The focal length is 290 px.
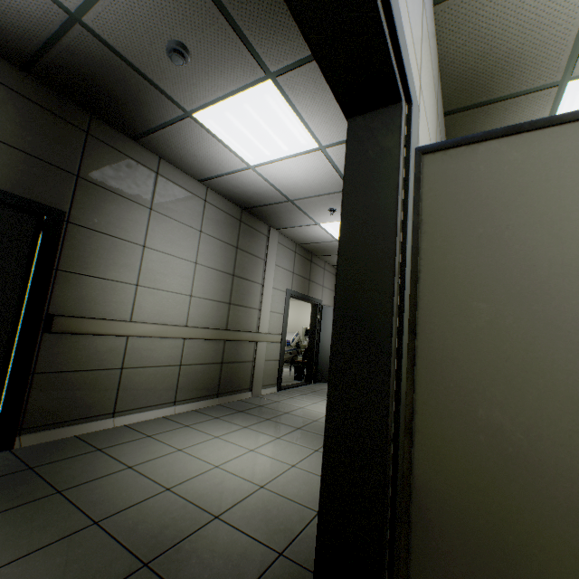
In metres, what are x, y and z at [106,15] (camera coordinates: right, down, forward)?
(-1.28, -1.91, 2.02)

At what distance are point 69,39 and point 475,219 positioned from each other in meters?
3.13

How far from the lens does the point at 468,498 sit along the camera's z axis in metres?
0.84

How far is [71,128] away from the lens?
2.91m

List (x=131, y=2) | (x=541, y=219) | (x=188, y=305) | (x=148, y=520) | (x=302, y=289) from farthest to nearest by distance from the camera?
(x=302, y=289), (x=188, y=305), (x=131, y=2), (x=148, y=520), (x=541, y=219)

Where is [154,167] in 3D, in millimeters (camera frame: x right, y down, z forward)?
(-1716, -1544, 3674)

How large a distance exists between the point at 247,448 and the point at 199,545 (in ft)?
4.65

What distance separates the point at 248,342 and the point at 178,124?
3.53 m

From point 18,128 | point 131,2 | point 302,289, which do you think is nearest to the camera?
point 131,2

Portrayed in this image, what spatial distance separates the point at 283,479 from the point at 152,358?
221cm

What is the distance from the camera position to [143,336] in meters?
3.51

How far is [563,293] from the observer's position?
0.81m

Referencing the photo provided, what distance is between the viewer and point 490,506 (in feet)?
2.67

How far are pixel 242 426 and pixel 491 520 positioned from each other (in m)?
3.30

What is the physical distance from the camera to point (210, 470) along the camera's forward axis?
249 centimetres

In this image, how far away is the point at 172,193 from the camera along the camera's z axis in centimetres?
390

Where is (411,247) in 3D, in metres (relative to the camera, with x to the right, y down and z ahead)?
(0.44, -0.15, 1.04)

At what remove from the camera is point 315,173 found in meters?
3.73

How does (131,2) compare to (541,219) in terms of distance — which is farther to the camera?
(131,2)

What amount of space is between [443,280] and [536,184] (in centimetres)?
39

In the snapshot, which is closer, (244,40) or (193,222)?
(244,40)

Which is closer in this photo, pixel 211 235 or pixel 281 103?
pixel 281 103

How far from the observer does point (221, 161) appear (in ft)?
12.1
